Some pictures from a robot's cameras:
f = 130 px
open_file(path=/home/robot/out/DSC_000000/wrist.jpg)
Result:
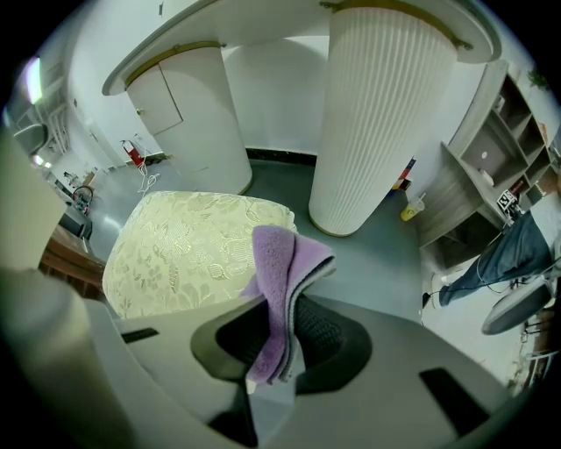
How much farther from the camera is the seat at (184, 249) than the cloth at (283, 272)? 41 mm
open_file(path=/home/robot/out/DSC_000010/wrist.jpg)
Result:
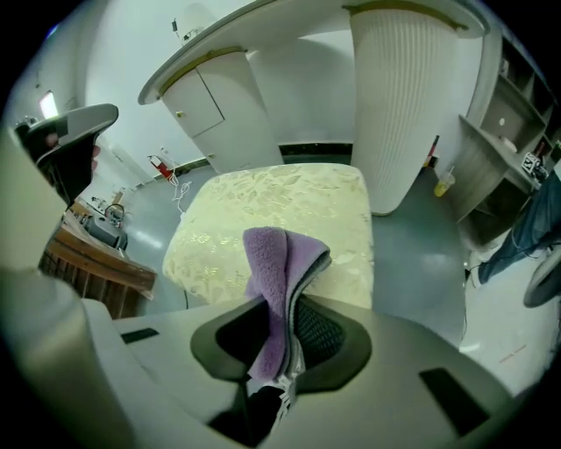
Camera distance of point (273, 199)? 178 mm
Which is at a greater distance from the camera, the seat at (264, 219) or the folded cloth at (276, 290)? the seat
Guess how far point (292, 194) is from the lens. 175 mm
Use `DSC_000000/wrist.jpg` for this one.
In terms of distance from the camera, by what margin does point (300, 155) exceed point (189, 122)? 480 mm
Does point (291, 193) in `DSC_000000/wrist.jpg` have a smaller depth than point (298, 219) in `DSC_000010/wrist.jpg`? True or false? false
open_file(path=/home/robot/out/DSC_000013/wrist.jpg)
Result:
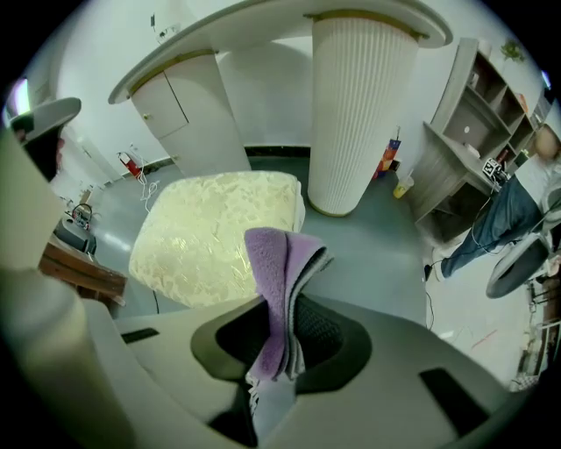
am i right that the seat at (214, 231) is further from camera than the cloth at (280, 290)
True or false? true
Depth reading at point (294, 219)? 191 mm
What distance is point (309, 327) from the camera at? 75 mm
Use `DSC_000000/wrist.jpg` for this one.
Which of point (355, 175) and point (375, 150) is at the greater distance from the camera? point (355, 175)
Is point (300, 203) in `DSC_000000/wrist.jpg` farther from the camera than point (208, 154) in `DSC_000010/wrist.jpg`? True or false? true
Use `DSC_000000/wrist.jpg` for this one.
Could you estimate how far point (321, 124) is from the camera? 603 mm
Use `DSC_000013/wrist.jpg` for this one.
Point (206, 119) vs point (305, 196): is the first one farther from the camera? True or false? false
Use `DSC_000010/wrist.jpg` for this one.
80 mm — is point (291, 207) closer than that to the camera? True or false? false
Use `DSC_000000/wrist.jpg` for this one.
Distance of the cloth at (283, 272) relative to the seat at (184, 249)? 125 mm
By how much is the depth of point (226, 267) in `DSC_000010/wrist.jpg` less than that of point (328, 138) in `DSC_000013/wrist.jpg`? 205 mm
